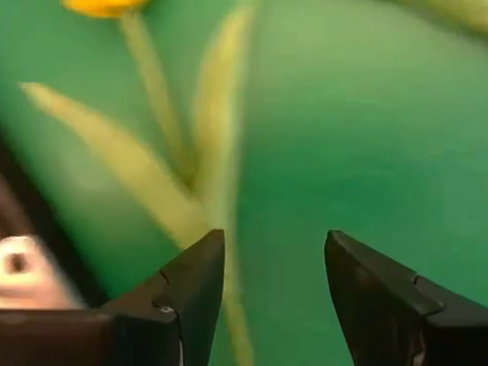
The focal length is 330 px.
### If you want to line up with the green stalk at <234, 315>, is it a left or a right move? Reply in plain English.
It's left for the green stalk at <234, 315>.

### What vertical offset, in the gripper frame, lies between the green stalk at <234, 315> and the gripper's approach axis (cm)? Reply in plain English.
I'd say 5.0 centimetres down.

### Would the gripper still be short of the green stalk at <234, 315> after advancing 0.96 centimetres in the direction it points?
yes

